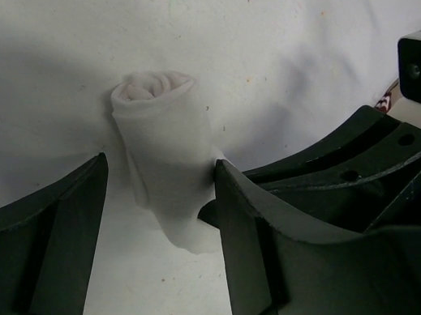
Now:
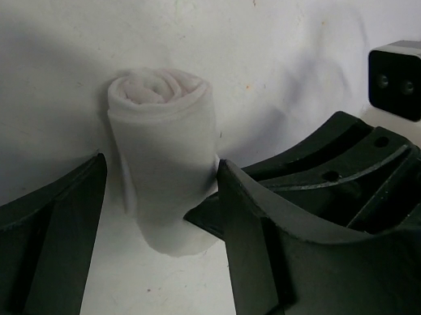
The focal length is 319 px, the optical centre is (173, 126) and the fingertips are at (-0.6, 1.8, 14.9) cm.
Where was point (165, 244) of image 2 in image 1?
[177, 235]
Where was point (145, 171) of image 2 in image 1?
[147, 164]
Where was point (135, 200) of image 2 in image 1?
[144, 193]
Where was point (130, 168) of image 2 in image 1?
[134, 162]
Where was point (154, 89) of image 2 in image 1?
[150, 89]
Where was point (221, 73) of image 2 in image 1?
[220, 68]
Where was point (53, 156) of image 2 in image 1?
[64, 155]
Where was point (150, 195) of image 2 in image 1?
[156, 188]
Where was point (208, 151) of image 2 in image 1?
[201, 145]
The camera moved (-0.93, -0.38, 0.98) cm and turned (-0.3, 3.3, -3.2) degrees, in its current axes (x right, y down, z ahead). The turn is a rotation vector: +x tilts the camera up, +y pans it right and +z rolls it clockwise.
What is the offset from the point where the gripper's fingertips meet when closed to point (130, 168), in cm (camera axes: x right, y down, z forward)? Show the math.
Match in image 1: (134, 162)
Lens distortion: small
Corrected for the turn = (134, 162) rotated by (0.3, -3.3, 3.2) degrees = (113, 158)
Shift in x = 113 - 130 = -17 px
Pixels from centre = 113 - 173 = -60 px
Depth = (focal length * move right - pixels from centre * move ahead) / shift = (319 * (-0.93) - (-60) * 0.98) / (-17) = (-296.67 - (-58.8)) / (-17) = -237.87 / (-17) = 14.0 cm
Right of the camera = (x - centre x) * depth / focal length = (130 - 173) * 14.0 / 319 = -1.9 cm
Down from the camera = (y - centre y) * depth / focal length = (168 - 126) * 14.0 / 319 = 1.8 cm
Offset = (right, down, depth) - fingertips = (-1.9, 1.8, 14.0) - (-0.6, 1.8, 14.9) = (-1.3, 0.0, -0.9) cm
Between the fingers? yes
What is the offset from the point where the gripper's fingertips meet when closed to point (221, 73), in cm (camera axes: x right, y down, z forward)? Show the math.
Match in image 1: (220, 68)
Lens distortion: small
Corrected for the turn = (220, 68) rotated by (0.3, -3.3, 3.2) degrees = (205, 69)
Shift in x = 205 - 221 = -16 px
Pixels from centre = 205 - 173 = 32 px
Depth = (focal length * move right - pixels from centre * move ahead) / shift = (319 * (-0.93) - 32 * 0.98) / (-16) = (-296.67 - 31.36) / (-16) = -328.03 / (-16) = 20.5 cm
Right of the camera = (x - centre x) * depth / focal length = (221 - 173) * 20.5 / 319 = 3.1 cm
Down from the camera = (y - centre y) * depth / focal length = (73 - 126) * 20.5 / 319 = -3.4 cm
Offset = (right, down, depth) - fingertips = (3.1, -3.4, 20.5) - (-0.6, 1.8, 14.9) = (3.7, -5.2, 5.6) cm
Between the fingers? no
